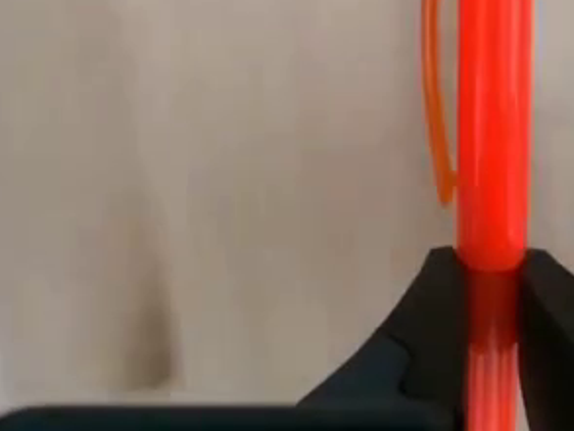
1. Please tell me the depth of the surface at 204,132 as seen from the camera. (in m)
about 0.161 m
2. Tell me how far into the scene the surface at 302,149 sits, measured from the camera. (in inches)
about 6.2 in
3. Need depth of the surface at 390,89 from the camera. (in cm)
about 14.9 cm
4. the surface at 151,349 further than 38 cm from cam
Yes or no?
no
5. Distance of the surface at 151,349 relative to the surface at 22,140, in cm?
about 6.0 cm
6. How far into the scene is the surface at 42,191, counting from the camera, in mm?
about 173 mm
